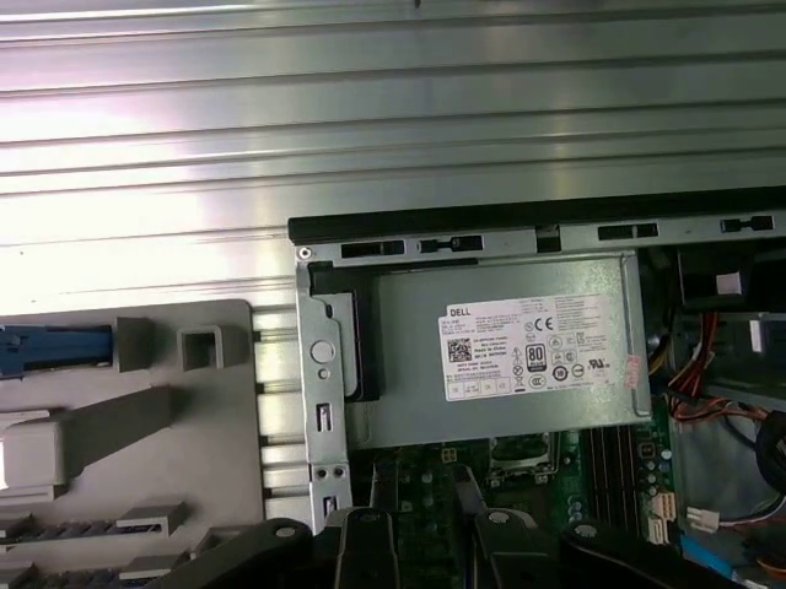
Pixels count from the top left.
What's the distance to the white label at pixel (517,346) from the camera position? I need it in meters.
0.217 meters

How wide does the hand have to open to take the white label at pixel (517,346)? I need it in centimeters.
4.2 centimeters

